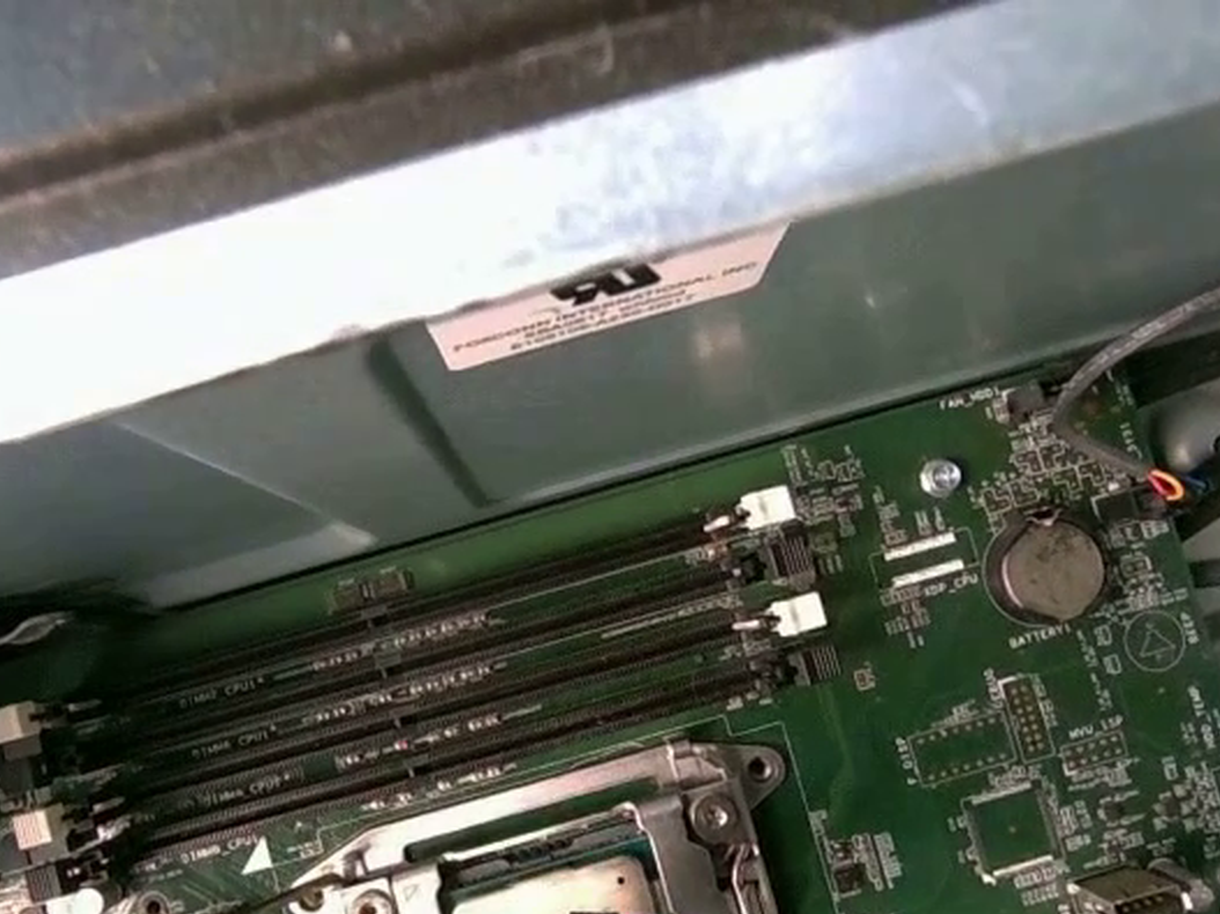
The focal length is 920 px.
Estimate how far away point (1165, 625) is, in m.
0.185
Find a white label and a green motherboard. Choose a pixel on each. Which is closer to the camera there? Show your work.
White label: at (640, 290), depth ≈ 7.9 cm
Green motherboard: at (897, 642), depth ≈ 18.6 cm
Comparison: 7.9 < 18.6
Closer: white label
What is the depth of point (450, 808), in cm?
18.3
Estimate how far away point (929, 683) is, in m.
0.185
